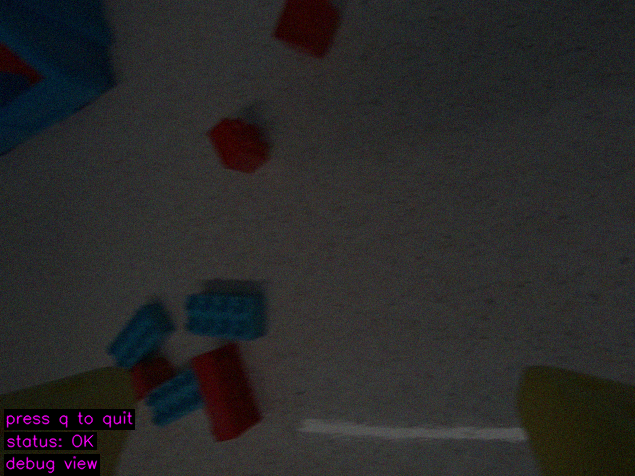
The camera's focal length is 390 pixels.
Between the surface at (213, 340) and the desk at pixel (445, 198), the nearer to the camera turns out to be the desk at pixel (445, 198).
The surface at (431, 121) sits 24cm from the camera.
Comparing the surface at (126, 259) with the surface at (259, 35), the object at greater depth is the surface at (126, 259).
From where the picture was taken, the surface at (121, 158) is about 37cm away.
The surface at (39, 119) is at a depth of 38cm.
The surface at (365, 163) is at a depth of 26cm.
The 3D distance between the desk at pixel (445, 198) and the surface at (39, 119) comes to 39cm.
